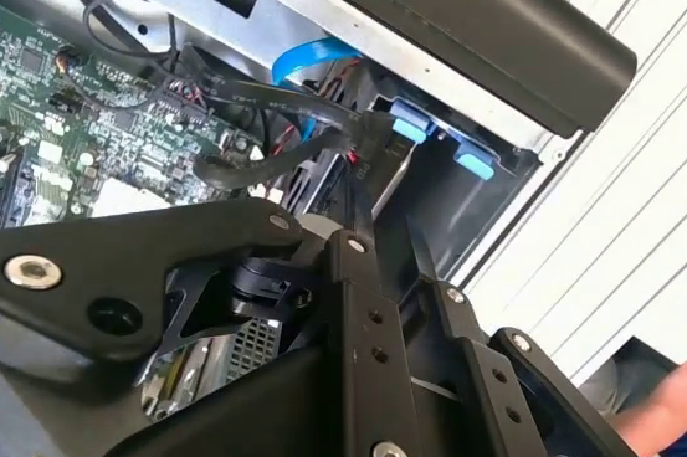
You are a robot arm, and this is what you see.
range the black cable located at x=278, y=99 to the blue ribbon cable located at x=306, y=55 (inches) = 1.4
